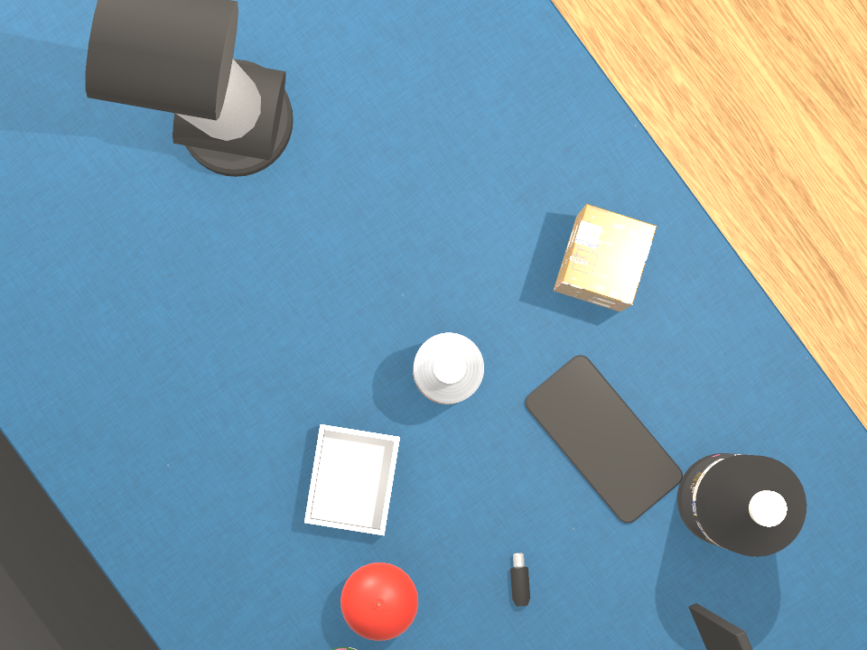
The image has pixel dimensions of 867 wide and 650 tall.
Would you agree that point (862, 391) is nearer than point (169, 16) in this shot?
No

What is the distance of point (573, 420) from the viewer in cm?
247.9

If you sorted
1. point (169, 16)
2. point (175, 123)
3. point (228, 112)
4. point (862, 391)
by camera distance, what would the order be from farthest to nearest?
1. point (862, 391)
2. point (175, 123)
3. point (228, 112)
4. point (169, 16)

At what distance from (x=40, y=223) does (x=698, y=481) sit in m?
0.676

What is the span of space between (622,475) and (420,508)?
19.6cm

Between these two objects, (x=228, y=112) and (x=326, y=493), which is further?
(x=326, y=493)

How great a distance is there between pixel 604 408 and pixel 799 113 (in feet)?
3.448

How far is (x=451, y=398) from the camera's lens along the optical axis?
2385 millimetres

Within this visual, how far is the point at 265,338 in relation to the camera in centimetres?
248.7

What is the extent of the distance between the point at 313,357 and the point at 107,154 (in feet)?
0.911

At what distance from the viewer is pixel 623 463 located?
247.8 centimetres

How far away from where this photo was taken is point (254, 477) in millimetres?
2481

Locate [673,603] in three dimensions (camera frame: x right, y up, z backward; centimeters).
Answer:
(22.9, -26.6, -248.2)

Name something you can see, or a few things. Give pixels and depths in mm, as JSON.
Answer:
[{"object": "box", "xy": [605, 258], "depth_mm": 2358}, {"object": "tray", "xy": [351, 479], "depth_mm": 2480}]

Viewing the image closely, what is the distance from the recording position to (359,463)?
8.137ft

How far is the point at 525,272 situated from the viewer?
2.493 metres

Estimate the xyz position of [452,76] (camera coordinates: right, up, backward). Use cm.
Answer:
(1.9, 23.9, -250.0)

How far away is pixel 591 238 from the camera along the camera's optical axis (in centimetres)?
235.8
